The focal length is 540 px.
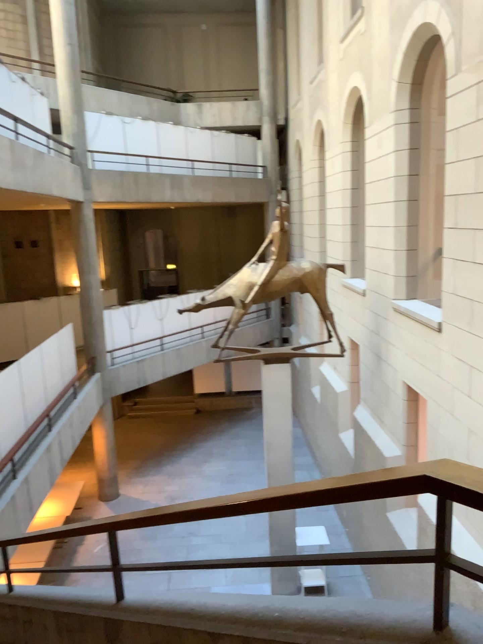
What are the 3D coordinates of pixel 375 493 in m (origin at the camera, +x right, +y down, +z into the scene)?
(0.36, 0.48, 1.44)

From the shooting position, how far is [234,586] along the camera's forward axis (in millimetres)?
2135

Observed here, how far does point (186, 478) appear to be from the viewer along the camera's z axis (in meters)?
2.37

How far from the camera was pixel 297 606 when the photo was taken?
1.76m

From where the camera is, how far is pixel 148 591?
2.75 meters

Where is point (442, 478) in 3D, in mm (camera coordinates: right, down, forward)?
(490, 395, 1301)

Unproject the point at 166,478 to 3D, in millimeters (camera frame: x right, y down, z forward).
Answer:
(-339, 743, 2449)

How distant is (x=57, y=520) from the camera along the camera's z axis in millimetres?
3207

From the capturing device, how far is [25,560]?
3.52 m

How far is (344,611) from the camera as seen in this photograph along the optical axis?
1.61m

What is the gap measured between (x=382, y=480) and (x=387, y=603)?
18.5 inches

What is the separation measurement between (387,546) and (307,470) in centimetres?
46

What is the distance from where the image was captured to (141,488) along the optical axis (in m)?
2.47

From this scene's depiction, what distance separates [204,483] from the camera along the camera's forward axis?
2.26 m
